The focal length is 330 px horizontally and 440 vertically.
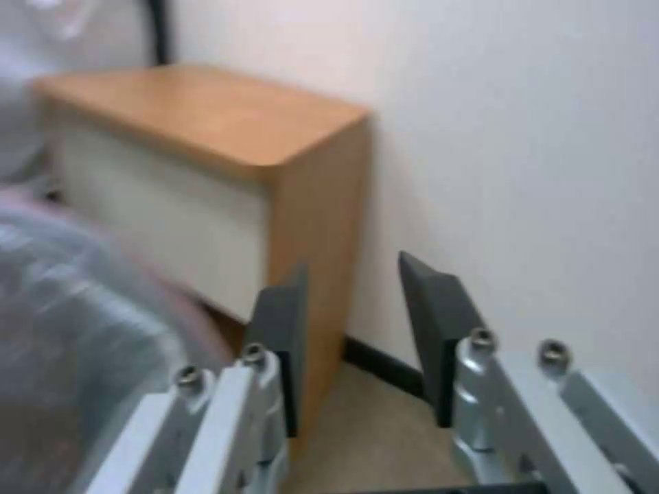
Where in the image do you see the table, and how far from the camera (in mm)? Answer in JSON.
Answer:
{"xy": [192, 117], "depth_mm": 419}

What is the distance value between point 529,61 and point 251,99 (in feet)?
1.391

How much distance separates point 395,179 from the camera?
628 millimetres

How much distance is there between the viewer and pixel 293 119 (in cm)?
47.1

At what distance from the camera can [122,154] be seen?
0.422 metres

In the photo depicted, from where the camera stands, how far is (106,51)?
60.3 centimetres

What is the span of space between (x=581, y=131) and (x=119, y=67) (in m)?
0.793

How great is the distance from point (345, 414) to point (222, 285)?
0.395 m

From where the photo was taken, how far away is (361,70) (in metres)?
0.597

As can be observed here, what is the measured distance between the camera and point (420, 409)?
720 millimetres

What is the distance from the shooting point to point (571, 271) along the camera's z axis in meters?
0.544

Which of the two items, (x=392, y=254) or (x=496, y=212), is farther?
(x=392, y=254)

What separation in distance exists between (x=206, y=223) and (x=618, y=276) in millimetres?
613

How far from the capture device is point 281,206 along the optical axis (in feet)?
1.157

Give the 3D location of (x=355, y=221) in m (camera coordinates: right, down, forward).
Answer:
(0.049, -0.039, 0.630)

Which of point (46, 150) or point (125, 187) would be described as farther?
point (46, 150)

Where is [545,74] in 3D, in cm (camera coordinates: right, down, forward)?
(31.7, -19.2, 48.5)

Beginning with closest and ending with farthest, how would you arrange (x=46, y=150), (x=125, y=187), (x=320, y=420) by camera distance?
(x=125, y=187), (x=46, y=150), (x=320, y=420)
